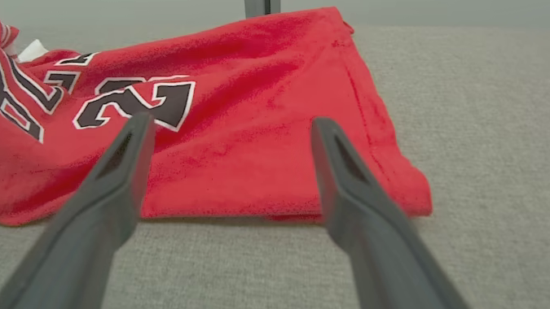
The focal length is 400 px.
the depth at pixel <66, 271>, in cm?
6.4 centimetres

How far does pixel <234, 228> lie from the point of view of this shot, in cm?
20.2 centimetres

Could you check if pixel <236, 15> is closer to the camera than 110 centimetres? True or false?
true

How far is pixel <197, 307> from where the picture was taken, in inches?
6.9 inches

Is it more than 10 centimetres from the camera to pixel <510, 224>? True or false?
true

